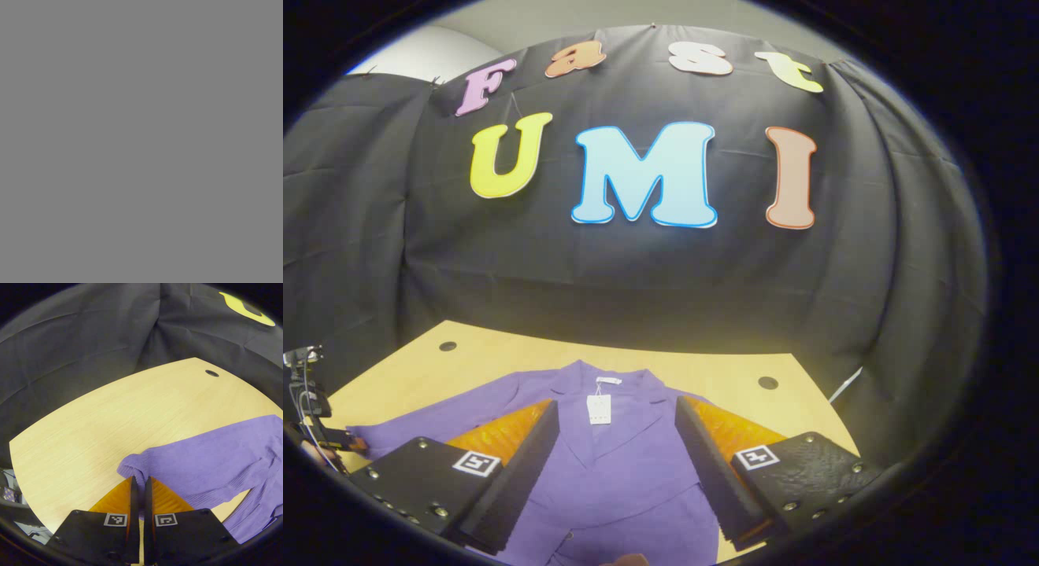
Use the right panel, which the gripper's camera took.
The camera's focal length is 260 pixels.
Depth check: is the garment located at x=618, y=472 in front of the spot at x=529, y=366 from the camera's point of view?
Yes.

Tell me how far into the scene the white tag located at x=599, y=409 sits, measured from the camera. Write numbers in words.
Three hundred ninety-one millimetres.

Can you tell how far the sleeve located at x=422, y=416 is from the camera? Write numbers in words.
Two hundred twenty-six millimetres.

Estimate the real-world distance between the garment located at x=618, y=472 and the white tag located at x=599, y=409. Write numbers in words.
One hundred fifty-two millimetres.

